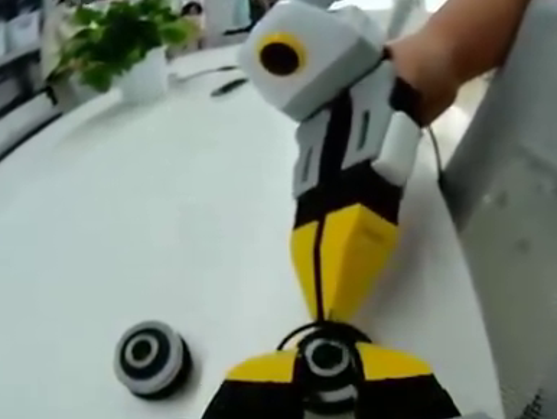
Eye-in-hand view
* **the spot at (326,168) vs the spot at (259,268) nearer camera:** The spot at (326,168).
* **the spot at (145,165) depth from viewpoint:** 14.3 in.
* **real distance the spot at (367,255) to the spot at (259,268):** 3.5 in.
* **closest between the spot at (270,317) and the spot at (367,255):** The spot at (367,255).
